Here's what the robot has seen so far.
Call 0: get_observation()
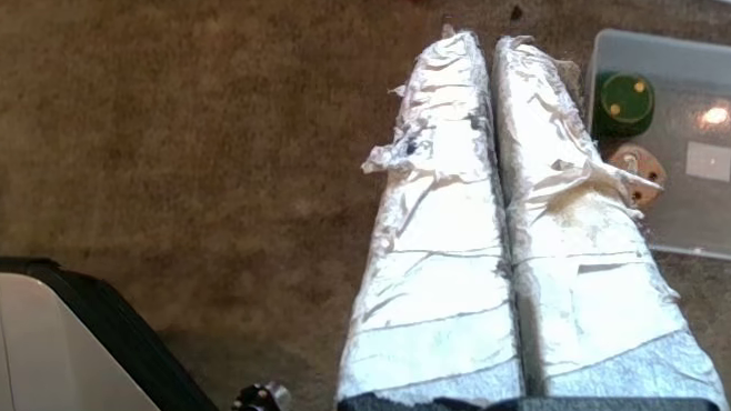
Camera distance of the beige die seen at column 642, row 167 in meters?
0.608 m
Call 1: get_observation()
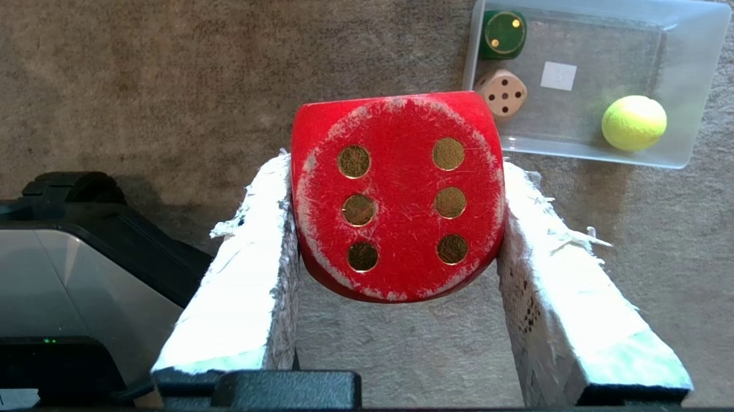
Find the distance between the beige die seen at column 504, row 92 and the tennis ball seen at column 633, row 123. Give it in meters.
0.157 m
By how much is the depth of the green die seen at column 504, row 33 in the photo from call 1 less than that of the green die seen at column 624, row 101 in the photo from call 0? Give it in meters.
0.146 m
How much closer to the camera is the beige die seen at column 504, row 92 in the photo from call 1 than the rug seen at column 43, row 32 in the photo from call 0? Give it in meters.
0.210 m
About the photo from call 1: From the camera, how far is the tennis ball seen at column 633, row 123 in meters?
0.487 m
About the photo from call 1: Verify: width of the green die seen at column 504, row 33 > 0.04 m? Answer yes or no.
Yes
